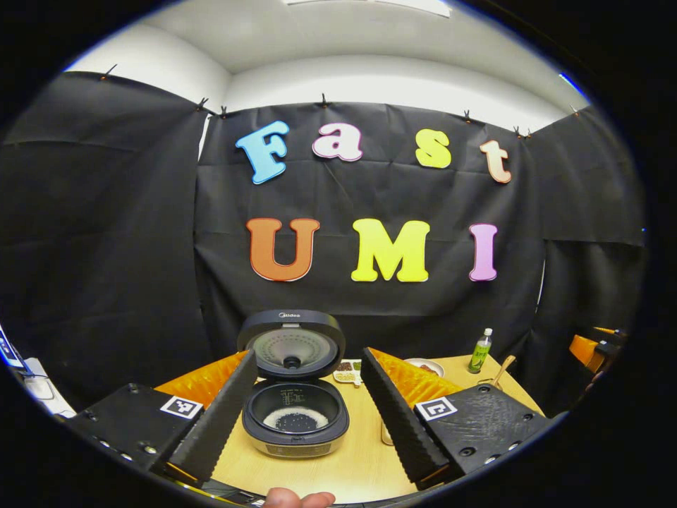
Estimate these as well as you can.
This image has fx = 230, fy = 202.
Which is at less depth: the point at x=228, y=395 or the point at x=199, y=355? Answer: The point at x=228, y=395.
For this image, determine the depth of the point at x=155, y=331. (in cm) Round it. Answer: 64 cm.
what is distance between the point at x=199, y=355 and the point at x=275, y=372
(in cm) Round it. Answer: 69 cm.
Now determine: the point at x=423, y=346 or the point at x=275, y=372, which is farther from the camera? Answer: The point at x=423, y=346.
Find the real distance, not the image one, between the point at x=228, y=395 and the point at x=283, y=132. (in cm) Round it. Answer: 115 cm.
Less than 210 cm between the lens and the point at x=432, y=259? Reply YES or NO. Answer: YES.
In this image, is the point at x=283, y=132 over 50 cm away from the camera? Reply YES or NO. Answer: YES.
